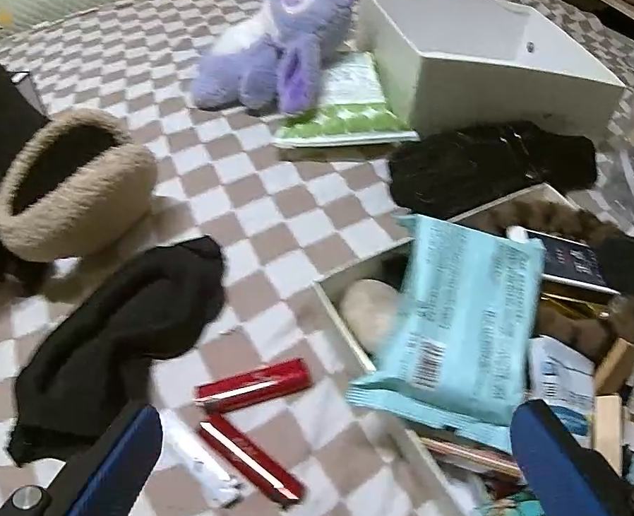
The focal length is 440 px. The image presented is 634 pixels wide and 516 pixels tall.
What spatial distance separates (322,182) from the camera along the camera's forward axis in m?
0.438

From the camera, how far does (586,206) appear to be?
437 millimetres

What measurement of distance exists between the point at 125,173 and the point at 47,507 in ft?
0.938

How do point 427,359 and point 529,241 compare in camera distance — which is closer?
point 427,359

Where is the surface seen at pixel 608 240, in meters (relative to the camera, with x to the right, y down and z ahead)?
(0.096, -0.007, 0.120)

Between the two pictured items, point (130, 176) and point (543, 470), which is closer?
point (543, 470)

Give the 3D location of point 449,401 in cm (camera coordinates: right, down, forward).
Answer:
(7.2, 7.8, 21.9)

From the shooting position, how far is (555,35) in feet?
1.779

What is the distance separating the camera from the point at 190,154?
17.77 inches

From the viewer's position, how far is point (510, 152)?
1.425 feet

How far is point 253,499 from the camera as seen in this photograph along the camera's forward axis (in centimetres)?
24.3

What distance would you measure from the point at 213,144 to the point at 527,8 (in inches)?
22.09

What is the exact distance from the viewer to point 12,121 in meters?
0.360

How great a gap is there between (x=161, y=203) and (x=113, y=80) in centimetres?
29.7

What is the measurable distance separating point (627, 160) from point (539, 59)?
285 millimetres

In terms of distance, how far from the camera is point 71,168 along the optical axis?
365 millimetres

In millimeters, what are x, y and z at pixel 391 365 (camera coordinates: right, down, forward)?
(40, 58, 226)

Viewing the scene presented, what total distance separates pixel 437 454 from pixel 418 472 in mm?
24

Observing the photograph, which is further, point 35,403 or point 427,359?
point 35,403

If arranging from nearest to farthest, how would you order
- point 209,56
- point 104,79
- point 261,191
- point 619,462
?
point 619,462 → point 261,191 → point 209,56 → point 104,79

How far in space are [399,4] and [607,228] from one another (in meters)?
0.457

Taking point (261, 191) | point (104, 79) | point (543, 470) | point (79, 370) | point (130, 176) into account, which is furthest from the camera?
point (104, 79)

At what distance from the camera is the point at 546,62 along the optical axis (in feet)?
1.919
